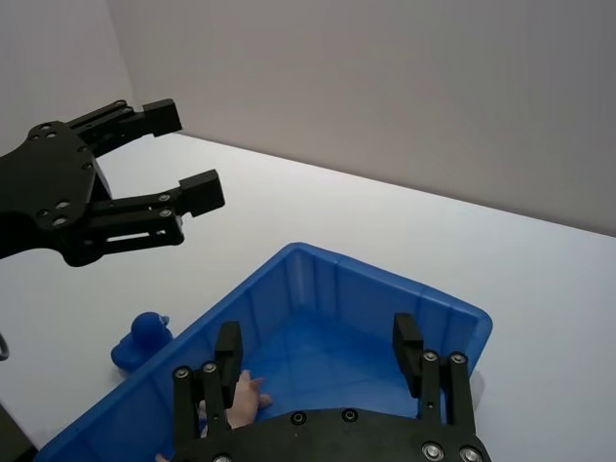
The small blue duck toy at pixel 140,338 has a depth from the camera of 0.320 metres.
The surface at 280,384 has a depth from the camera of 0.308 metres.
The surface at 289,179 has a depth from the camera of 0.595 metres.
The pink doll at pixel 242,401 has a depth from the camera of 0.268 metres.
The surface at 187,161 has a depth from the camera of 0.671 metres.
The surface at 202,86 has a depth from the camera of 0.687 metres.
